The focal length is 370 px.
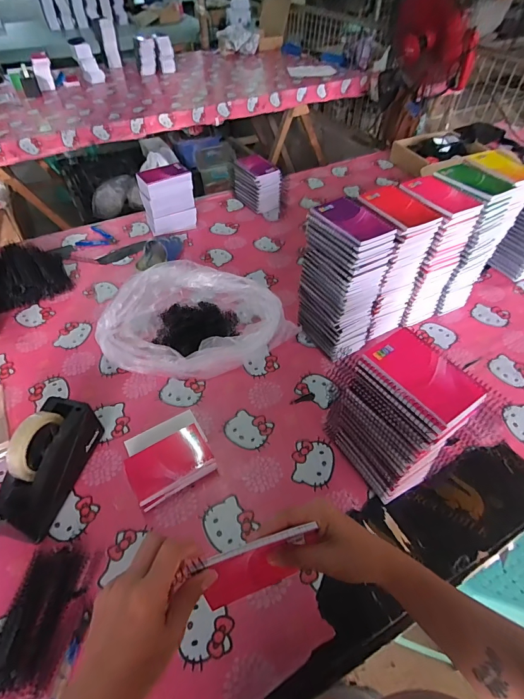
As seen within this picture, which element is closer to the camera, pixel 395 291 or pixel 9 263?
pixel 395 291

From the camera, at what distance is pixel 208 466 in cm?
64.1

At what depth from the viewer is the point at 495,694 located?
1.140 feet

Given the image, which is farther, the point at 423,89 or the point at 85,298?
the point at 423,89

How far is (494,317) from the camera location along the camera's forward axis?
89.7 centimetres

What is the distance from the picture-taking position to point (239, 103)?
84.55 inches

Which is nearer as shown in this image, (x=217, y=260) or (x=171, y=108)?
(x=217, y=260)

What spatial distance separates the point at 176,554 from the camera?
13.33 inches

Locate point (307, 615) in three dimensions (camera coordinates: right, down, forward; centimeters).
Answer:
(6.2, 36.8, 51.7)

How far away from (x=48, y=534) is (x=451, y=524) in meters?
0.637

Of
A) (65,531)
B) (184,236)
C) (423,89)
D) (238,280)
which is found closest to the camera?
(65,531)

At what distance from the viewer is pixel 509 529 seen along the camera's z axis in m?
0.589

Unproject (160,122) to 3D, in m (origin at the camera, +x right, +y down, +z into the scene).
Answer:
(-0.548, -1.215, 2.008)

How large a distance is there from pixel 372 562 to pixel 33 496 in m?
0.493

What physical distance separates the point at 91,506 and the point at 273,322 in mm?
485

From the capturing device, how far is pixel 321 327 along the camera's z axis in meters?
0.789

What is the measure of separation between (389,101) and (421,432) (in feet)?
8.187

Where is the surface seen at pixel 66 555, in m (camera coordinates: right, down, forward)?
(-0.295, 0.311, 0.565)

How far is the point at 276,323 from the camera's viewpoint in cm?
82.8

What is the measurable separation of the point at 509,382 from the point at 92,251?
1127mm

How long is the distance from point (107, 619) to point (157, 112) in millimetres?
2298

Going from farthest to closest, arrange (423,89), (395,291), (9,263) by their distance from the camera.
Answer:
1. (423,89)
2. (9,263)
3. (395,291)

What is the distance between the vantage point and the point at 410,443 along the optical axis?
0.490m
